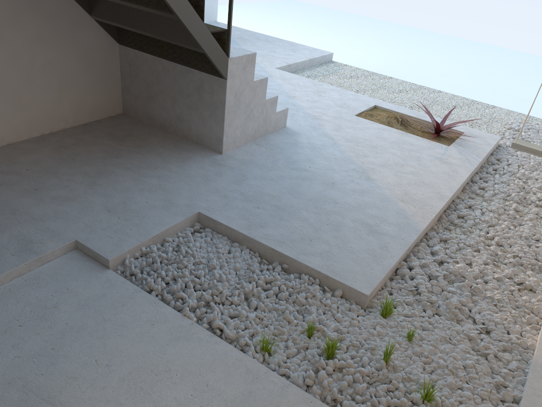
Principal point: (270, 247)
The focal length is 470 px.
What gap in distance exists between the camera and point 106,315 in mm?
2224

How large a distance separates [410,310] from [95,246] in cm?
176

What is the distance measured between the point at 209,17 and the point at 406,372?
7524mm

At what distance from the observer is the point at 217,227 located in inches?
115

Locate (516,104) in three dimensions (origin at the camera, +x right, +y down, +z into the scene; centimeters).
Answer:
(467, -272, 890)

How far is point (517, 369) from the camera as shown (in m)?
2.30

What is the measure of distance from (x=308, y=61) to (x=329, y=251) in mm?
4746

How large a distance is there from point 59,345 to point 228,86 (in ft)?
7.22

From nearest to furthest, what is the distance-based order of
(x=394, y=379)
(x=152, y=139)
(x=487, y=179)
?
1. (x=394, y=379)
2. (x=152, y=139)
3. (x=487, y=179)

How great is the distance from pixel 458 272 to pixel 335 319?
0.92 meters

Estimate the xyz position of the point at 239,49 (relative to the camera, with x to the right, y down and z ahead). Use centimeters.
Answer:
(-24, -151, 355)

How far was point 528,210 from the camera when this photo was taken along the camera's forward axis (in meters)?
3.80

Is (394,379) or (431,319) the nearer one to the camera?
(394,379)

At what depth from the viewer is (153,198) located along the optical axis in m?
3.03

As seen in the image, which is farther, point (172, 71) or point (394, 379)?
point (172, 71)

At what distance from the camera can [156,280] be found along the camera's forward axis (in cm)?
249

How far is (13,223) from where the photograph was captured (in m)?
2.63

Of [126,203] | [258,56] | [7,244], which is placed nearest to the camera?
[7,244]

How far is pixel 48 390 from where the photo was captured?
1.85m

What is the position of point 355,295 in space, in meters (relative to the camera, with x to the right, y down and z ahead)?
(0.46, 0.26, 2.53)

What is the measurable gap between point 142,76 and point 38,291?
224 centimetres

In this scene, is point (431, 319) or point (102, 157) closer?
point (431, 319)

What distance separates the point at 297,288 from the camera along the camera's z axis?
8.36ft
